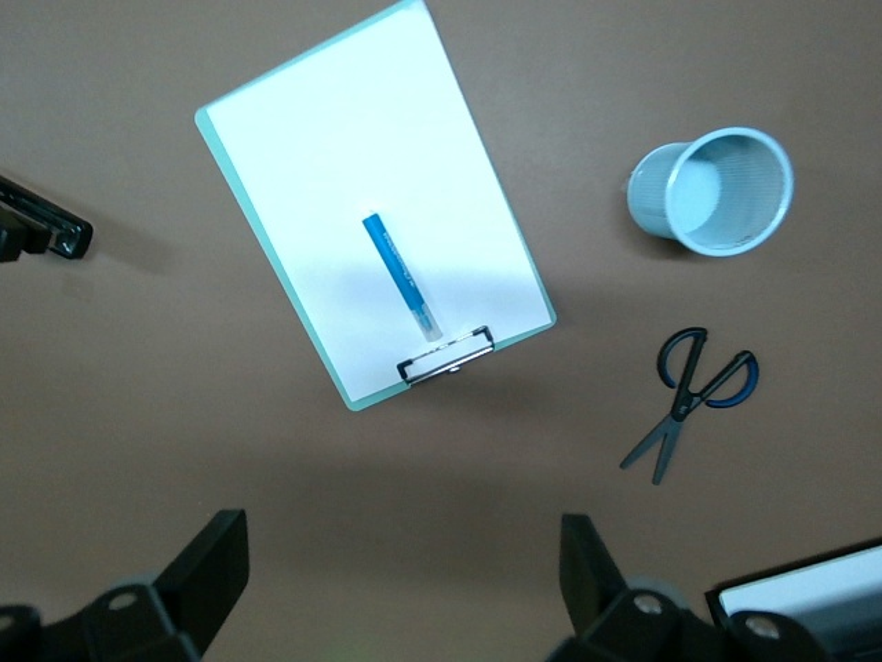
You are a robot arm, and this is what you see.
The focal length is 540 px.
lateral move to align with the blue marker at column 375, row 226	4.7 centimetres left
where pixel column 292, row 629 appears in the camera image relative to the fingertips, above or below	below
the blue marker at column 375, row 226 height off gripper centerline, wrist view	11.7 centimetres up
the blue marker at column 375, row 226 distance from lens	47.6 centimetres
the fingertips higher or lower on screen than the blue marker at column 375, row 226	lower
